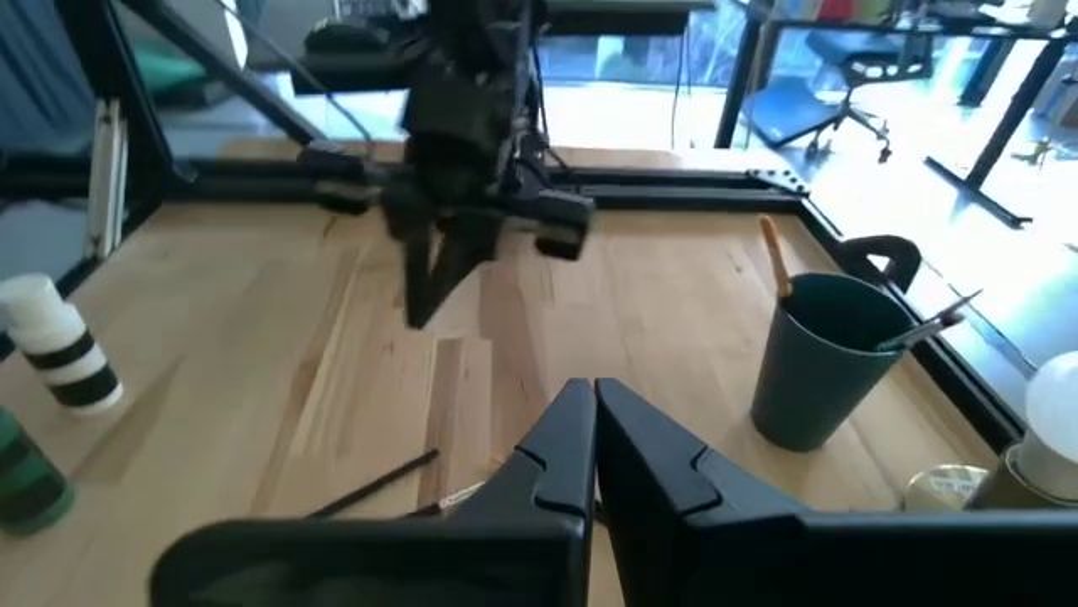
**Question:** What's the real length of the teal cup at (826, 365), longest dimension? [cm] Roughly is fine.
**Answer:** roughly 12 centimeters

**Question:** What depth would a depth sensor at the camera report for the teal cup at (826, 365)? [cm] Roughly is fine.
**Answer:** roughly 32 centimeters

